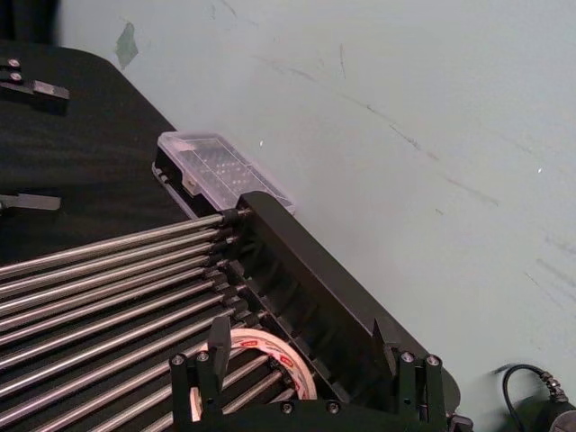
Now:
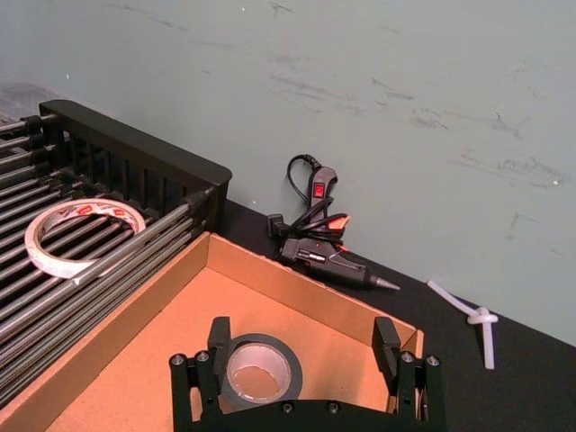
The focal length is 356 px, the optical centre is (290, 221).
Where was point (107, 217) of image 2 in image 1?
[268, 357]
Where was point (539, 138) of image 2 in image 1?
out of view
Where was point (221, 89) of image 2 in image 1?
[452, 240]
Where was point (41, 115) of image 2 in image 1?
[238, 209]
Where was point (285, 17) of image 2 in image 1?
out of view
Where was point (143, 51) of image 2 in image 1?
[364, 157]
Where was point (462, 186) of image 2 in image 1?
out of view
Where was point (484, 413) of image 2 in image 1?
out of view
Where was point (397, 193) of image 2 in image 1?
out of view
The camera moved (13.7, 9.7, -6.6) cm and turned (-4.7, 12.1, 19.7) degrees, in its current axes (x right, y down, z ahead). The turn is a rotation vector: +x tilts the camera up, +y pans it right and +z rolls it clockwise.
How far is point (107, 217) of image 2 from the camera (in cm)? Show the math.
Match in image 1: (268, 357)
Lens distortion: small
With the camera's turn undone = (268, 357) rotated by (4.7, -12.1, -19.7) degrees = (236, 340)
Parallax in x = 236 - 107 = 129 px
Pixels from centre = 236 - 290 = -54 px
Depth = (focal length * move right - pixels from centre * move ahead) / parallax = (356 * 13.7 - (-54) * (-6.6)) / 129 = (4877.2 - 356.4) / 129 = 4520.8 / 129 = 35.0 cm
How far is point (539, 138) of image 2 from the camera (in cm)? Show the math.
Match in image 1: out of view, so can't triangulate
Depth by eye ~ 28.4 cm
